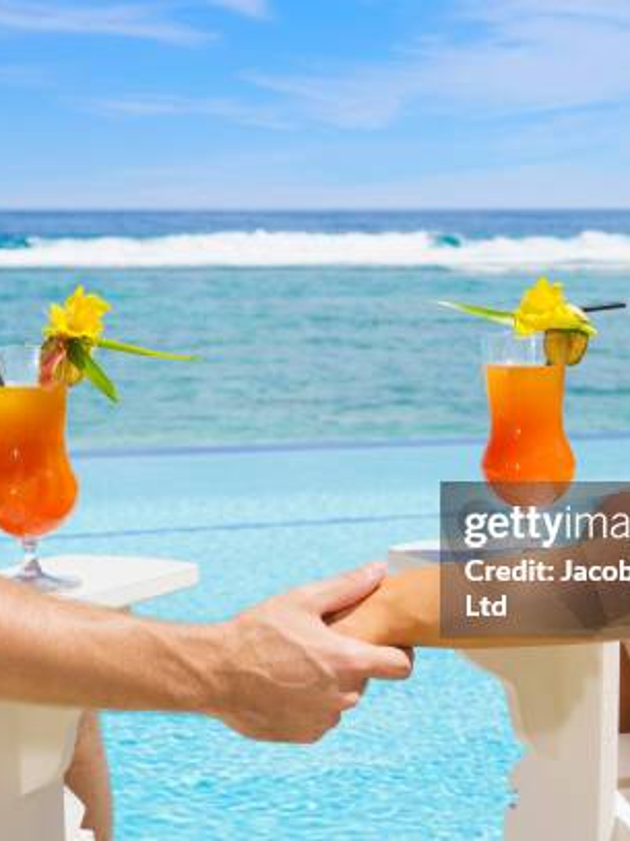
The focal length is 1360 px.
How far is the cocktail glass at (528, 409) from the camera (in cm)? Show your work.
Opposite edges: (529, 336), (528, 506)
True size ≈ 20.3 cm
Size in the image = √((529 − 528)² + (506 − 336)²) = 170 px
Distance = focal length × true size / size in the image = 1360 × 20.3 / 170 = 162.4 cm
